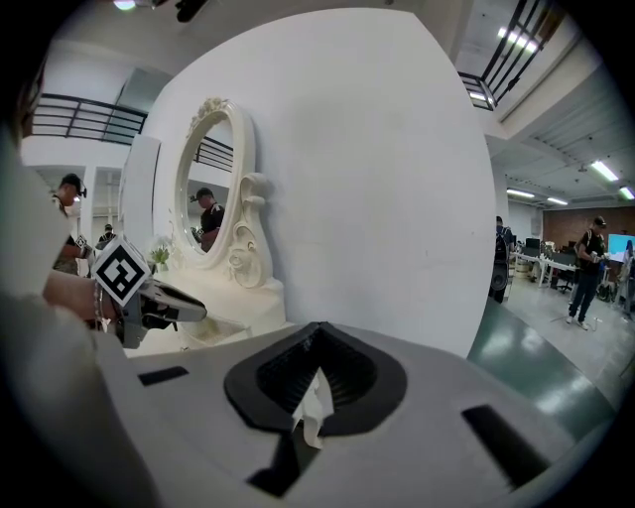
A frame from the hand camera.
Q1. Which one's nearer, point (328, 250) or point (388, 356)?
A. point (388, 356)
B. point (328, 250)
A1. A. point (388, 356)

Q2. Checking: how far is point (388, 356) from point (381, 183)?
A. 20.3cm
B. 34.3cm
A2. B. 34.3cm

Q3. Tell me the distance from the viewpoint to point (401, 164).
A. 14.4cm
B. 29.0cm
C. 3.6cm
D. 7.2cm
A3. B. 29.0cm

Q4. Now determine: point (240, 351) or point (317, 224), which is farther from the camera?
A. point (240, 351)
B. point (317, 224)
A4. B. point (317, 224)

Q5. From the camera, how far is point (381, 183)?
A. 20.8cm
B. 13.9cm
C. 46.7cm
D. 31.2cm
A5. D. 31.2cm

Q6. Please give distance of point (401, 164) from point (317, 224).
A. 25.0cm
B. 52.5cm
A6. A. 25.0cm

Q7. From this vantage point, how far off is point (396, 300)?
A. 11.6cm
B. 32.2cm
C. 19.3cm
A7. B. 32.2cm

